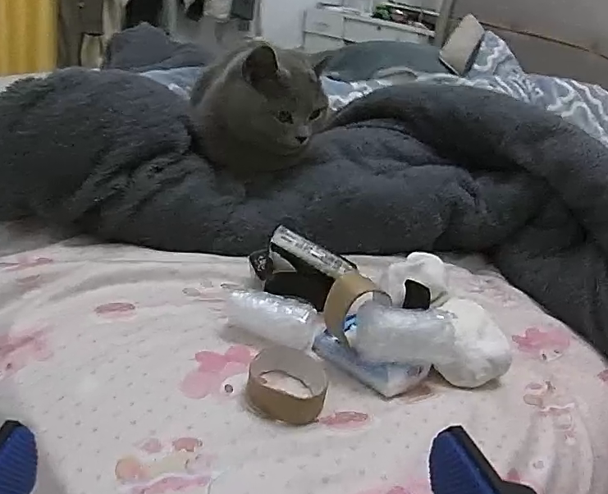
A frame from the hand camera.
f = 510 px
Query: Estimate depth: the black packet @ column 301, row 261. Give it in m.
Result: 0.403
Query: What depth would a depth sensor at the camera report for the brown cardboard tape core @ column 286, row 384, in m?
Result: 0.295
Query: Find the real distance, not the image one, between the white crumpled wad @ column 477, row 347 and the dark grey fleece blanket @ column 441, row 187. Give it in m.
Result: 0.239
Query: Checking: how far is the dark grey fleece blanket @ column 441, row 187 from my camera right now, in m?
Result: 0.536
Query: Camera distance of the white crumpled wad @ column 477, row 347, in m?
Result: 0.339
